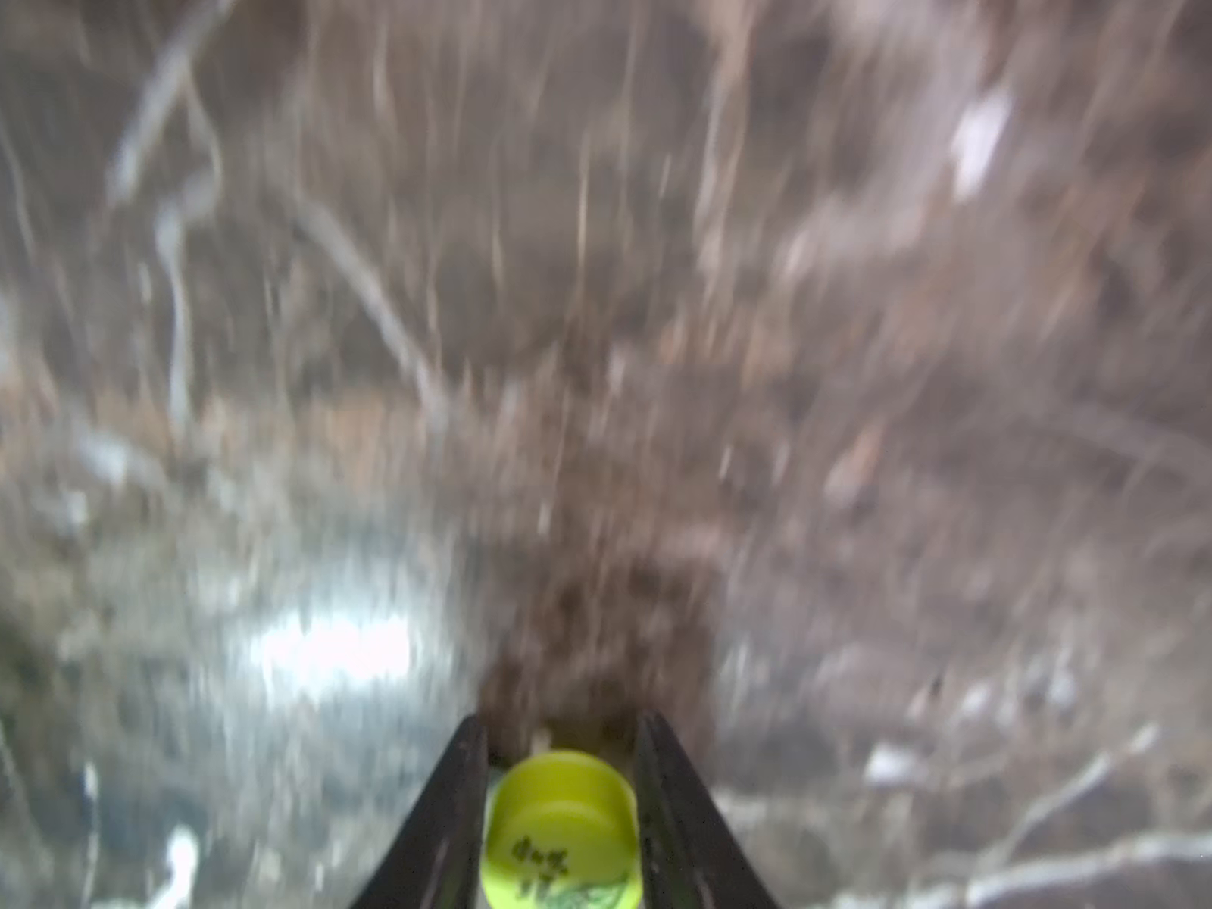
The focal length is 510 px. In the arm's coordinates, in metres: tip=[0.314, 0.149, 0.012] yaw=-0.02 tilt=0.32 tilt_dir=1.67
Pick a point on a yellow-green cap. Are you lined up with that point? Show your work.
Yellow-green cap: pixel (559, 834)
Spot straight below the gripper: (562, 746)
Error right in the image ≈ 0.000 m
Error up in the image ≈ -0.005 m
Image right, in the arm's axes = (cos(yaw), sin(yaw)) = (cos(-0.02), sin(-0.02)) = (1.000, -0.020)
Image up, in the arm's axes = (-sin(yaw), cos(yaw)) = (0.020, 1.000)
Move = error right × image right + error up × image up = 0.000 × (1.000, -0.020) + (-0.005) × (0.020, 1.000) = (0.000, -0.005) m
Goal = tip + move = (0.314, 0.149) + (0.000, -0.005) = (0.314, 0.144) m
Distance to move = √(0.000² + (-0.005)²) = 0.005 m
Lined up (within 0.02 m)? 0.005 < 0.02, so yes
